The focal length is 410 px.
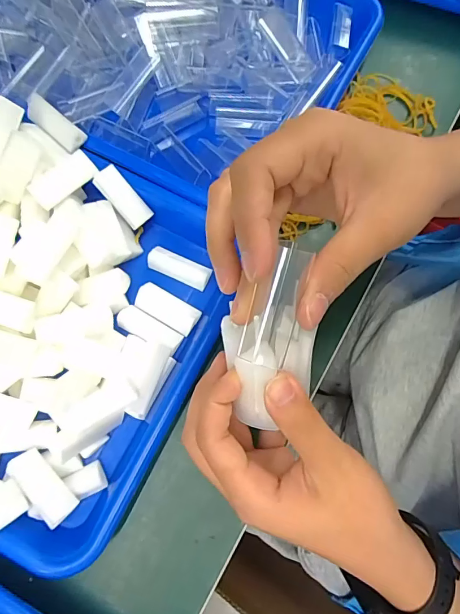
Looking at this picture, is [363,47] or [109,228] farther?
[363,47]

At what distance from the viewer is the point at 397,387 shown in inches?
14.31

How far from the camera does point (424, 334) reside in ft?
1.22

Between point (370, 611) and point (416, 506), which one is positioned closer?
point (370, 611)

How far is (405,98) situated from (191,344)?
285 millimetres

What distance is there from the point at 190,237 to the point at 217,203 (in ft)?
0.41

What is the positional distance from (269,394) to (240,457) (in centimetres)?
3.5

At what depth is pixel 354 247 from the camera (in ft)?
0.56

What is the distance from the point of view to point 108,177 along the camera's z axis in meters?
0.29

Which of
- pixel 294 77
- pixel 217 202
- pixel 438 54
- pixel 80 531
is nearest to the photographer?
pixel 217 202

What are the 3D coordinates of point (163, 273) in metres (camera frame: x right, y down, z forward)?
(-0.050, -0.025, 0.306)

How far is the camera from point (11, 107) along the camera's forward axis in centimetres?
26.9

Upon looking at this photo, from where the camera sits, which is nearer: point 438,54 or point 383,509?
point 383,509

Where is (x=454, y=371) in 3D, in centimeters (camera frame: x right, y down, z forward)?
(17.0, 4.9, 30.9)

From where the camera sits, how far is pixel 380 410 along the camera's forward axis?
370 mm

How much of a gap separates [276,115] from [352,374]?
25.2 centimetres

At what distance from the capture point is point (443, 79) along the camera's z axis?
14.48 inches

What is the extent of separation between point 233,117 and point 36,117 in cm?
15.1

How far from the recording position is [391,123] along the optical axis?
0.34 m

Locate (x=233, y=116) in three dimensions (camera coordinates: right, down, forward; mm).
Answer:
(3, -158, 337)

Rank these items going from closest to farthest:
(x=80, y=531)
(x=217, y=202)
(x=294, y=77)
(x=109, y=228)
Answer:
(x=217, y=202) < (x=80, y=531) < (x=109, y=228) < (x=294, y=77)

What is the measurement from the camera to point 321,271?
0.17 metres

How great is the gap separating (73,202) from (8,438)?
0.16 meters
